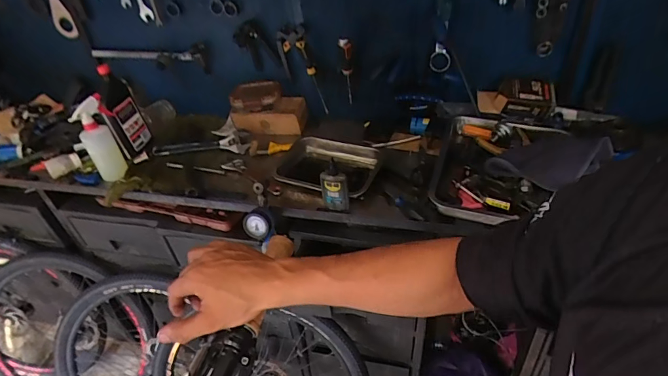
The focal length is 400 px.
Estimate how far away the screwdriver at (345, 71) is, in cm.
106.5
